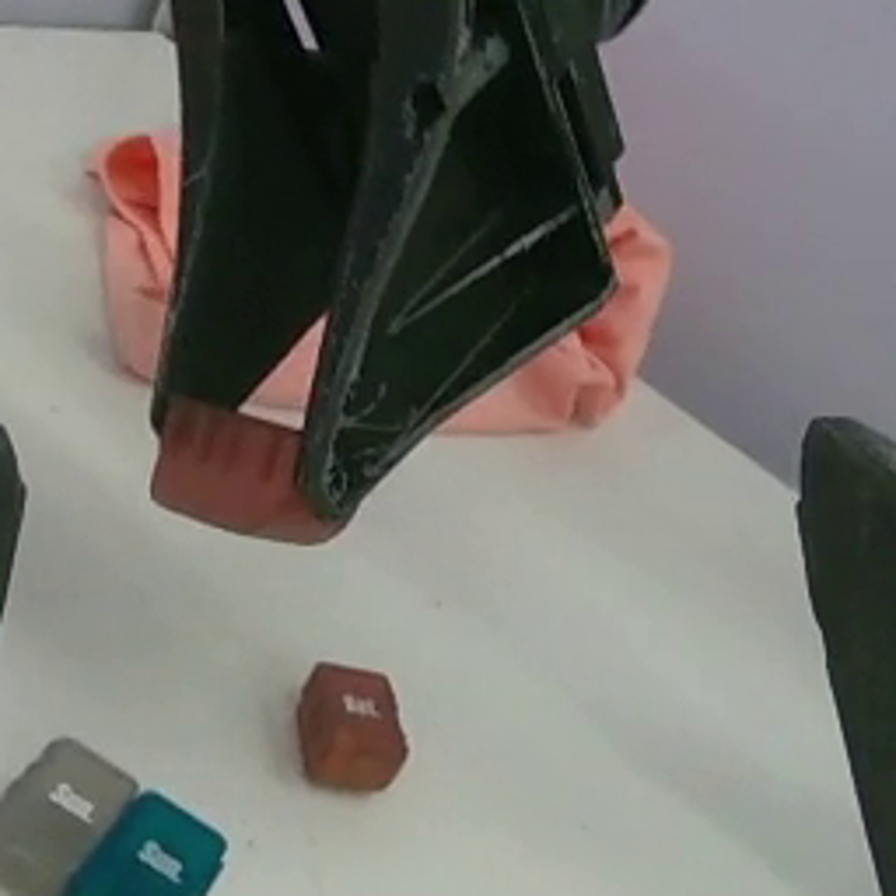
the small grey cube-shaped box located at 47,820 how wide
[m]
0.027 m
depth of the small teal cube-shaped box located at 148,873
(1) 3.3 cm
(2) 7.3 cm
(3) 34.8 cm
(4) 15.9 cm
3
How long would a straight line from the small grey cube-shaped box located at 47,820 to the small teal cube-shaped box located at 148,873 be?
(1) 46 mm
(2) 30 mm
2
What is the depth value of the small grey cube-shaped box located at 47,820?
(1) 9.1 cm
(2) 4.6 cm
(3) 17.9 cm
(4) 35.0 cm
4
